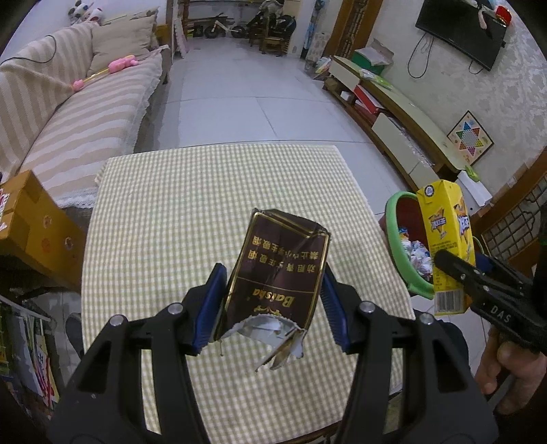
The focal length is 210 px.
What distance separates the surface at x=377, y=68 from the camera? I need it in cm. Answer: Its depth is about 143.5 cm.
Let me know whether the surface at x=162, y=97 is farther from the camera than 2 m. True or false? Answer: false
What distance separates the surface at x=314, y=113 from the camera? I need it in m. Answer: The camera is 1.493 m from the surface at x=314, y=113.
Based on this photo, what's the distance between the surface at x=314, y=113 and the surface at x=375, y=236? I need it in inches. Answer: About 55.4 in, straight-line.
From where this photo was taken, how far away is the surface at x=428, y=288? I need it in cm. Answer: It's about 29.7 cm away.
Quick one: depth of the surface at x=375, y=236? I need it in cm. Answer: Its depth is about 36.7 cm.
